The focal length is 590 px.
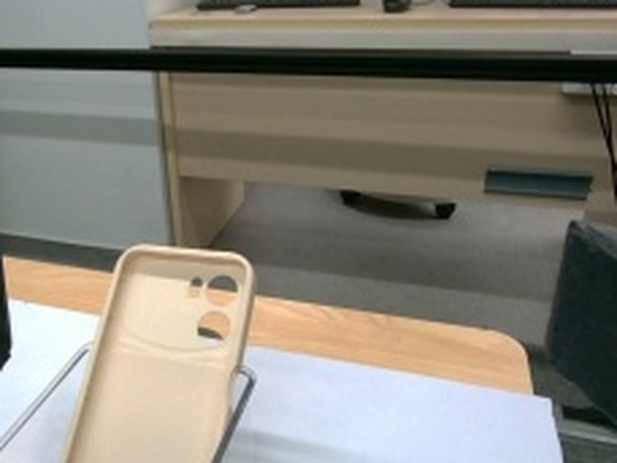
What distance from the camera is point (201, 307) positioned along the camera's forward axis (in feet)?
1.041

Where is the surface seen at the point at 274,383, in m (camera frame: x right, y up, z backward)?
(-0.024, -0.102, -0.402)

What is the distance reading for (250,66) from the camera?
42.64 inches

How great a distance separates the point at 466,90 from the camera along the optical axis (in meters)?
1.337

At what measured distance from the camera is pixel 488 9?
1.389m

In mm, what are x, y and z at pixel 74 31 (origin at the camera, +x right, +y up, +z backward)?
(-601, 515, -1422)

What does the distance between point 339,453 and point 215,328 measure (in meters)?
0.105

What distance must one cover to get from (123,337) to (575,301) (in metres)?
0.263

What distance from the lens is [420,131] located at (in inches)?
55.18

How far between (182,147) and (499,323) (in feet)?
3.082

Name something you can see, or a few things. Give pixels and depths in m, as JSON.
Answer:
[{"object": "wooden desk", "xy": [461, 139], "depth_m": 1.391}, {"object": "case", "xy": [152, 410], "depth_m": 0.292}, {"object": "black bar", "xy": [355, 60], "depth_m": 1.040}]

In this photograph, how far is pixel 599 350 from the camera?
0.090m

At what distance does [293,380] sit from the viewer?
40.4cm

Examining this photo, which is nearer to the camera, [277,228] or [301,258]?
[301,258]

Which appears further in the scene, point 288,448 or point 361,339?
point 361,339

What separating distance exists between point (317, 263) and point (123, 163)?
0.666m

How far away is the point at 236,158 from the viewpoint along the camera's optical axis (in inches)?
60.80

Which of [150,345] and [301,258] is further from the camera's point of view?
[301,258]
